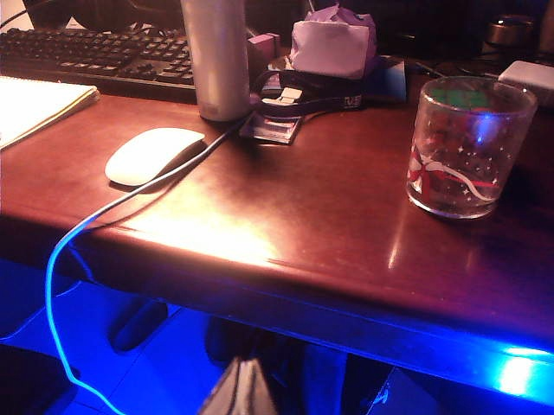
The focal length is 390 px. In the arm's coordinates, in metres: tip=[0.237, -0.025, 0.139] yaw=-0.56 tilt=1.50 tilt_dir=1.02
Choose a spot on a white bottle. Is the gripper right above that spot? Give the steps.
White bottle: at (215, 55)
Where the gripper would land: below the image
Error right in the image ≈ -0.070 m
Error up in the image ≈ 0.392 m
Image right, in the arm's axes = (cos(yaw), sin(yaw)) = (cos(-0.56), sin(-0.56)) = (0.847, -0.531)
Image up, in the arm's axes = (-sin(yaw), cos(yaw)) = (0.531, 0.847)
Move = error right × image right + error up × image up = -0.070 × (0.847, -0.531) + 0.392 × (0.531, 0.847) = (0.149, 0.369) m
Target = tip + move = (0.237, -0.025) + (0.149, 0.369) = (0.386, 0.344) m
Distance to move = √(0.149² + 0.369²) = 0.398 m
Lined up (within 0.02 m)? 0.398 ≥ 0.02, so no
